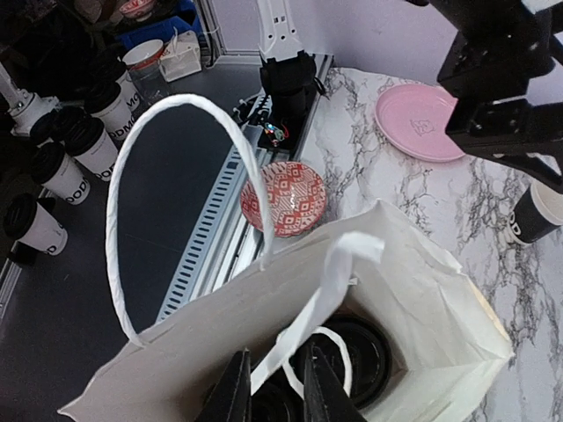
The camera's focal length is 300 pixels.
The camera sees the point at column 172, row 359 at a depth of 16.0 cm.
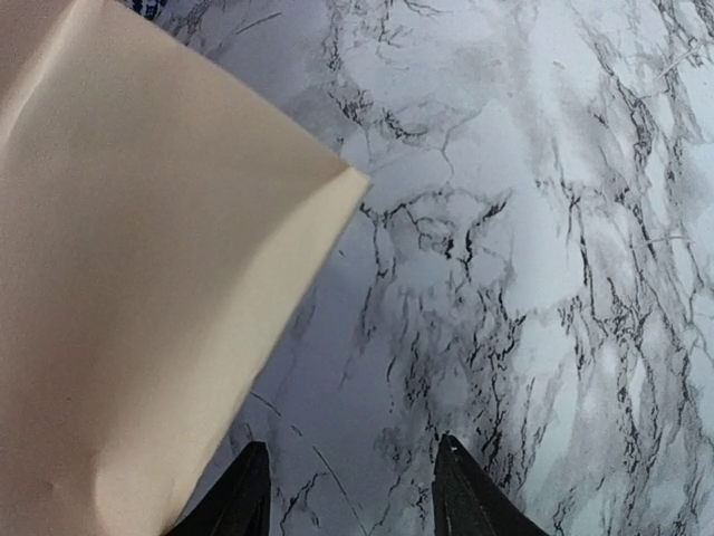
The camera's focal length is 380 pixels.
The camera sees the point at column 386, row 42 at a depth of 15.8 cm.
